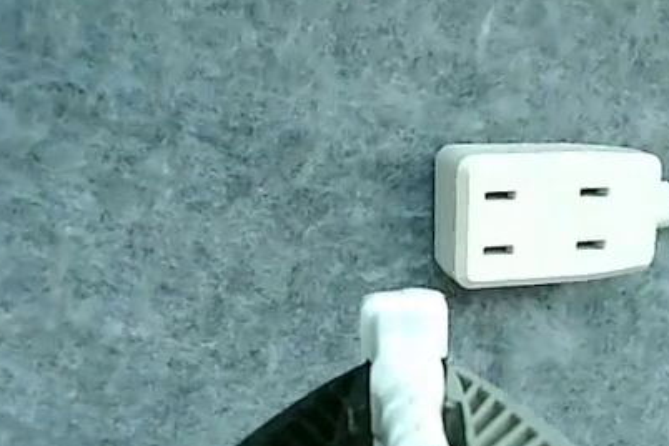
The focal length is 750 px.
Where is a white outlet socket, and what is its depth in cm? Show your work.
Location: (553, 212)
Endpoints: (555, 143), (555, 282)
Size in the image = 282 - 143 = 139 px
Physical size ~ 3.2 cm
Distance = focal length * physical size / size in the image = 750 * 3.2 / 139 = 17.3 cm
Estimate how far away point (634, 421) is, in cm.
21.1
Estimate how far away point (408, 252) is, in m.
0.185
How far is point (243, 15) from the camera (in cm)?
16.6
